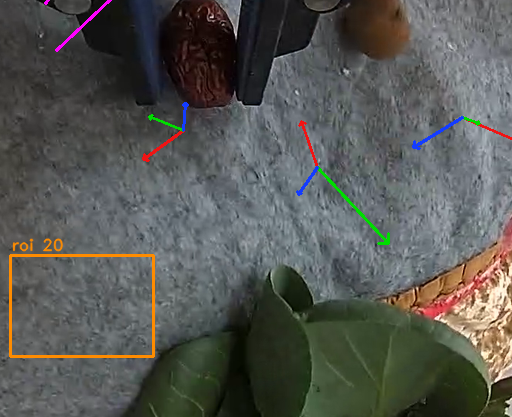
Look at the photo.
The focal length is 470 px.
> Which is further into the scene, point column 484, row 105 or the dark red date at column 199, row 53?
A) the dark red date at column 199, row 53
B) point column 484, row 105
B) point column 484, row 105
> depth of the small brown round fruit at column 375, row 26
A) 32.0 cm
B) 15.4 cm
B) 15.4 cm
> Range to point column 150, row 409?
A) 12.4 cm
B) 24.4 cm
A) 12.4 cm
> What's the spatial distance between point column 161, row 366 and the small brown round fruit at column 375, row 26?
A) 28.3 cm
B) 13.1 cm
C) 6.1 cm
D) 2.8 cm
B) 13.1 cm
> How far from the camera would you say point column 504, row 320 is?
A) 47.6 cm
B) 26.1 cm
B) 26.1 cm
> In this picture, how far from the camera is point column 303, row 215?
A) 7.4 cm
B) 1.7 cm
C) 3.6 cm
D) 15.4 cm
D) 15.4 cm
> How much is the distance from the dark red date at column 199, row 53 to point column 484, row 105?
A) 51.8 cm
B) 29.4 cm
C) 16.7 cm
C) 16.7 cm
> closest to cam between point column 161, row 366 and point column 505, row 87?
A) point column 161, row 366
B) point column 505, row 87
A) point column 161, row 366
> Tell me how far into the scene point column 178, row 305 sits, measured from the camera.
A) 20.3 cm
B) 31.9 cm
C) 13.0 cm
C) 13.0 cm
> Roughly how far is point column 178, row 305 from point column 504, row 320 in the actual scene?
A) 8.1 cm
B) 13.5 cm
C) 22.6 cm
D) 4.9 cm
C) 22.6 cm
